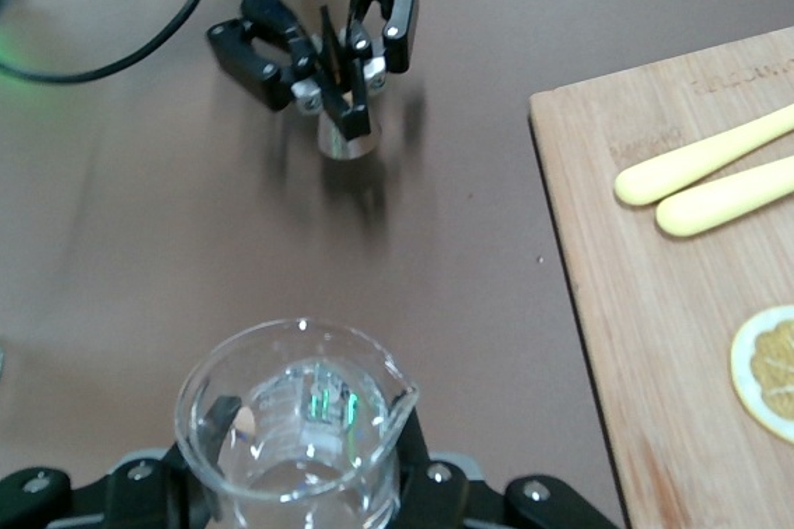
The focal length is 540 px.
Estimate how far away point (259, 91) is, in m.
0.270
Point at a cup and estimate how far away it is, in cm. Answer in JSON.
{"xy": [291, 416], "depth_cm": 13.6}
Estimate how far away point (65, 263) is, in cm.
43.8
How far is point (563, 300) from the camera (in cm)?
28.7
